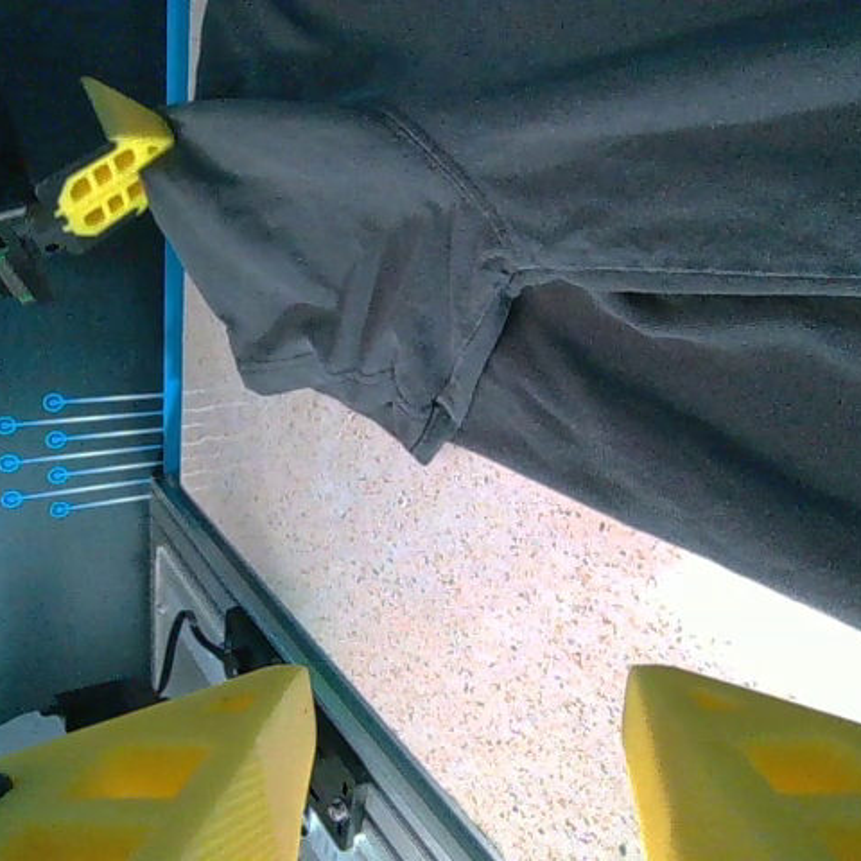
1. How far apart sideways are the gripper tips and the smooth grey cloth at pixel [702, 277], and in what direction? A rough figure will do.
0.07 meters right.
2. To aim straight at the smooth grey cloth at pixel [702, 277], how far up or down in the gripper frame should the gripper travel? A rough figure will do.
0.02 meters up.
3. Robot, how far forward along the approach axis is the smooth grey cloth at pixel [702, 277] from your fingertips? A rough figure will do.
~0.14 meters.
